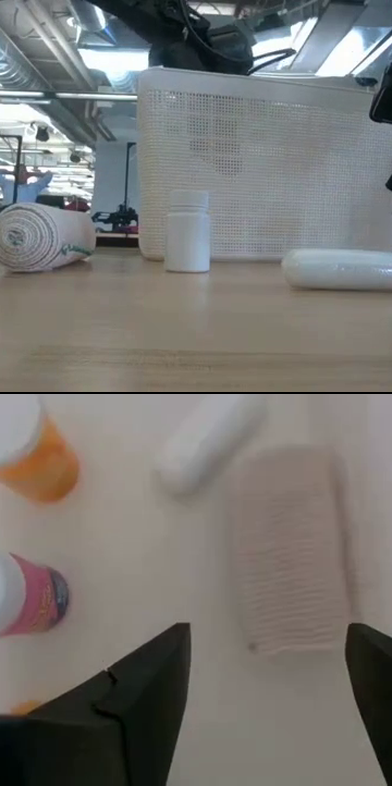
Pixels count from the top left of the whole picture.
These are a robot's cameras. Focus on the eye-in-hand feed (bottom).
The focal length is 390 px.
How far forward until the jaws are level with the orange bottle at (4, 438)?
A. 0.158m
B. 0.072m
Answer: B. 0.072m
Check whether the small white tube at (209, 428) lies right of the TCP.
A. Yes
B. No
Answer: B. No
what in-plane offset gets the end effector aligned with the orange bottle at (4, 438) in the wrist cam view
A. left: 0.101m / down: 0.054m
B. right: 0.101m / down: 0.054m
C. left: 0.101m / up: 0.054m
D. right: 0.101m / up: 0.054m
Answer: C. left: 0.101m / up: 0.054m
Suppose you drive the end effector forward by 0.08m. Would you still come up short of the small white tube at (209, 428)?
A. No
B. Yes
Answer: B. Yes
